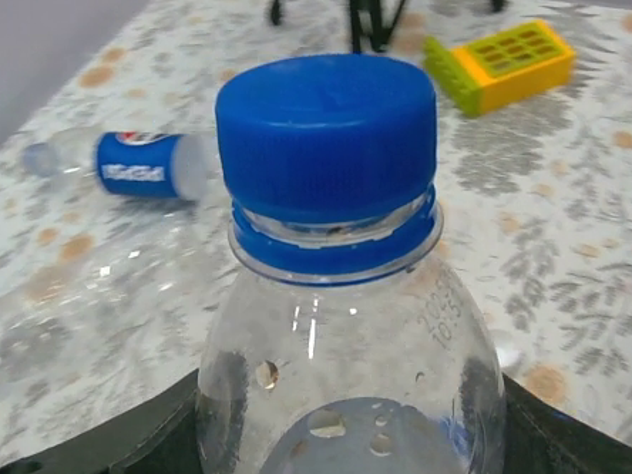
Imagine walking toward the camera from a point far beyond both objects along its line of sight. Which would you reach first, the blue cap at pixel (329, 135) or the bottle at pixel (135, 164)?
=> the bottle
Cutting a taut straight cable from the camera to each object, which object, the blue cap at pixel (329, 135) or the bottle at pixel (135, 164), gets the longer cable?
=> the bottle
Suppose the blue cap at pixel (329, 135) was accidentally set down in the bottle at pixel (135, 164)'s spot. To return it, should it go left or right in this view?
=> right
To grab the blue cap at pixel (329, 135) from the side while staying clear of the bottle at pixel (135, 164), approach from its right or left side, camera's view?
=> right
